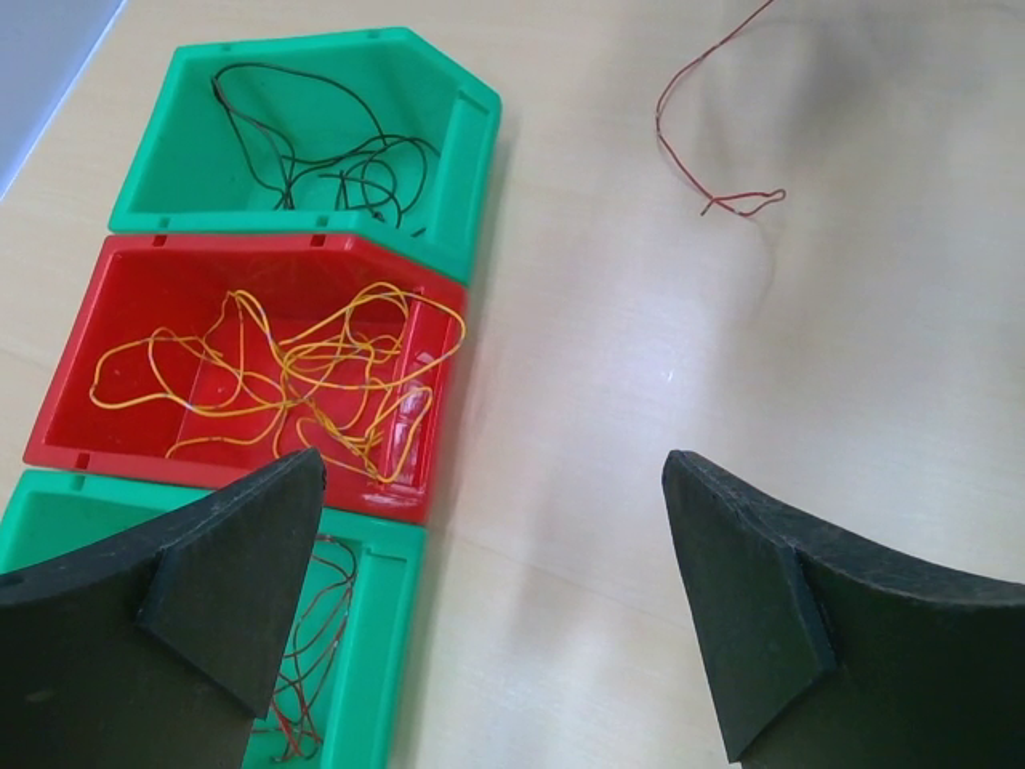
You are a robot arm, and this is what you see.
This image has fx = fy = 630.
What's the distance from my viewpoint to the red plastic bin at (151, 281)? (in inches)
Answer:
12.8
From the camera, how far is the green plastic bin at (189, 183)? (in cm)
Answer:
35.0
